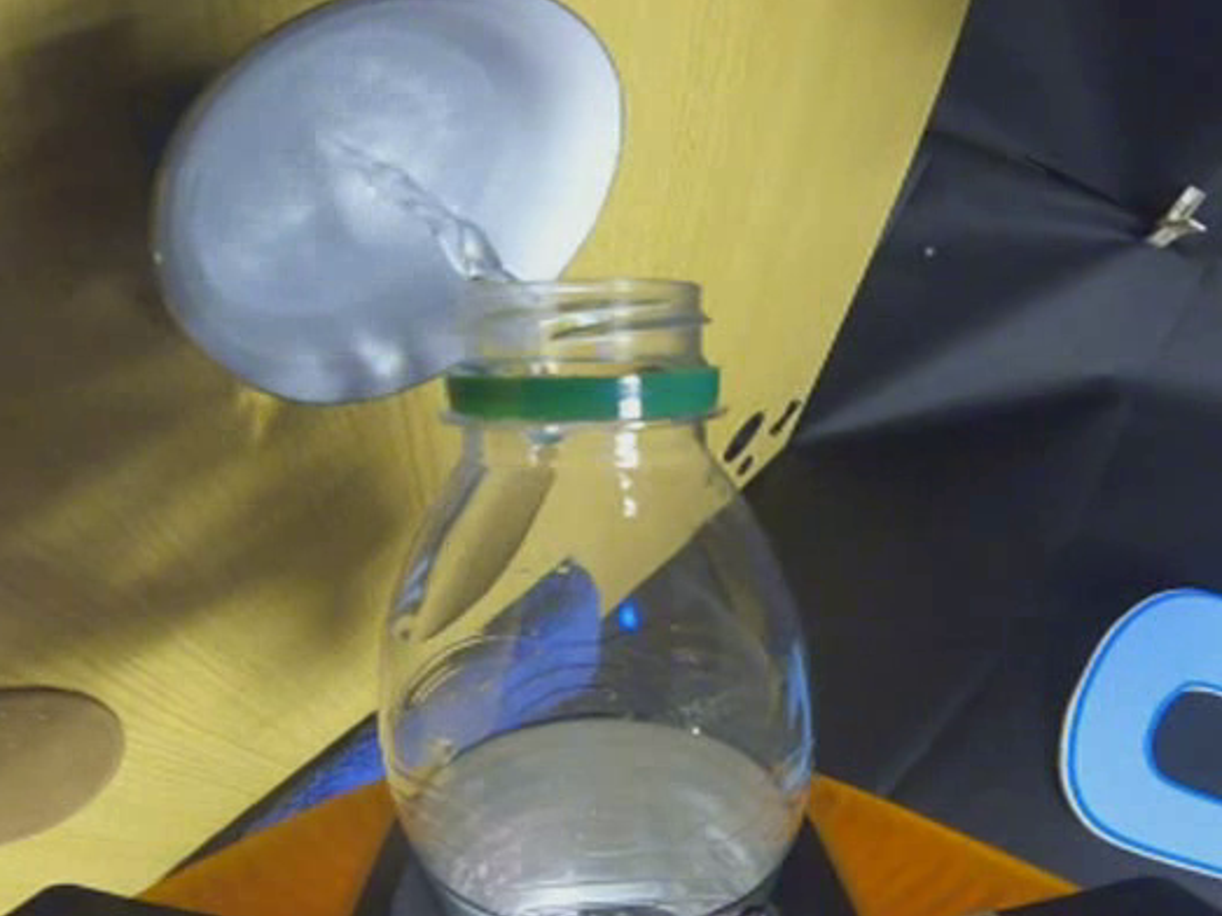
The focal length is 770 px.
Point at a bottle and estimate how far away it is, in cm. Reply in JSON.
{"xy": [589, 664], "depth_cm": 9.6}
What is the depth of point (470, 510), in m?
0.098
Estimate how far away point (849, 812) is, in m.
0.120
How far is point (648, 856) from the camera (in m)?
0.100
